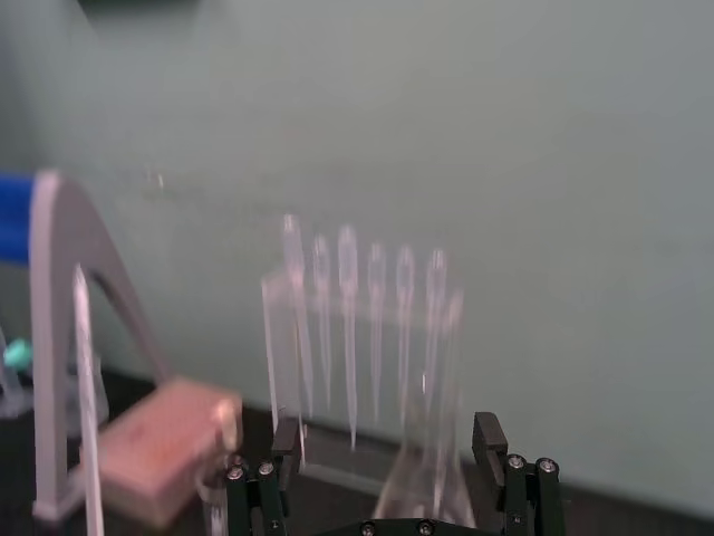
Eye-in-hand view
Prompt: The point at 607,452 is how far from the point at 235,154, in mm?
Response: 736 mm

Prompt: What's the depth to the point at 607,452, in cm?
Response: 65.5 cm

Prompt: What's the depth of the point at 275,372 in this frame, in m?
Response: 0.387 m

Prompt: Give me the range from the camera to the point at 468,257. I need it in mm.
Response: 631 mm

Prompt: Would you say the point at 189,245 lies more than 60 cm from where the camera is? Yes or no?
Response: yes

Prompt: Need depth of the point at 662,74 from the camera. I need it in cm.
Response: 48.1 cm

